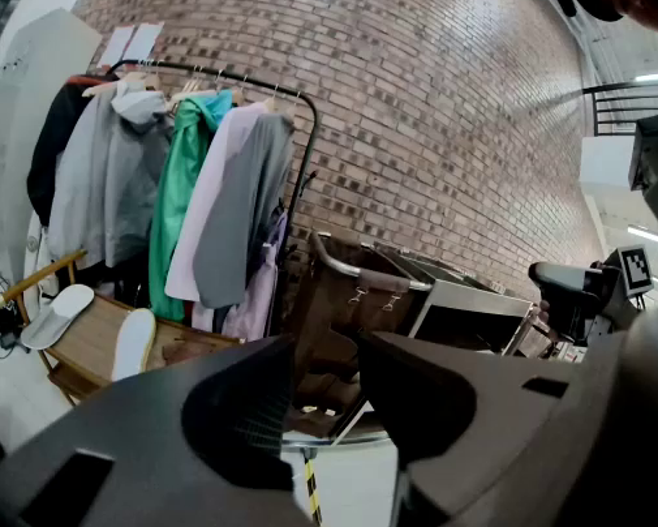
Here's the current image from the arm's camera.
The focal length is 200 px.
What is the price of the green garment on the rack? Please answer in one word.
Unknown
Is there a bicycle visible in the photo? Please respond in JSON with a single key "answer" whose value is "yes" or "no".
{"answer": "no"}
What distance separates the spot at column 474, row 303 from the camera, in centimeters?
Approximately 58.8 cm.
From this vantage point, how far off is the point at column 412, row 209, in centimeters?
It's about 97.2 cm away.
From the camera, how far is the point at column 404, row 222, in centimeters?
Roughly 99.1 cm.
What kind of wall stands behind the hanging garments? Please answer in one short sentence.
The wall behind the hanging garments is made of brick.
What's the distance to the point at column 469, row 78 from the camera position, in centimeters?
Its depth is about 72.6 cm.
